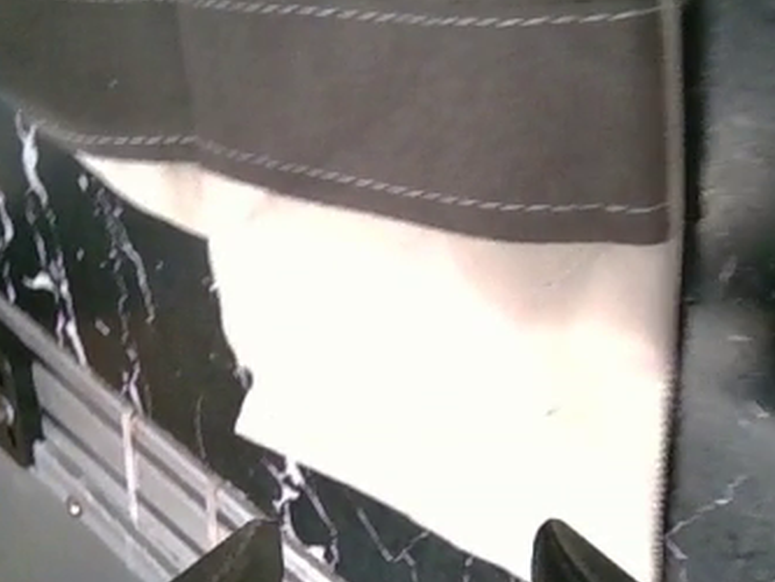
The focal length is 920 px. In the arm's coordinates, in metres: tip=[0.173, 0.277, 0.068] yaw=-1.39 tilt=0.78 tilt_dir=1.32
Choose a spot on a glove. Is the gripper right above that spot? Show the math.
Glove: at (422, 108)
Spot straight below the gripper: (592, 411)
Offset right in the image ~ -0.039 m
Offset up in the image ~ 0.054 m
Image right, in the arm's axes = (cos(yaw), sin(yaw)) = (cos(-1.39), sin(-1.39)) = (0.180, -0.984)
Image up, in the arm's axes = (-sin(yaw), cos(yaw)) = (0.984, 0.180)
Move = offset right * image right + offset up * image up = -0.039 * (0.180, -0.984) + 0.054 * (0.984, 0.180) = (0.046, 0.048) m
New position = tip + move = (0.173, 0.277) + (0.046, 0.048) = (0.219, 0.325) m
Length of the move = sqrt(0.046**2 + 0.048**2) = 0.066 m
Lined up (within 0.02 m)? 0.066 >= 0.02, so no
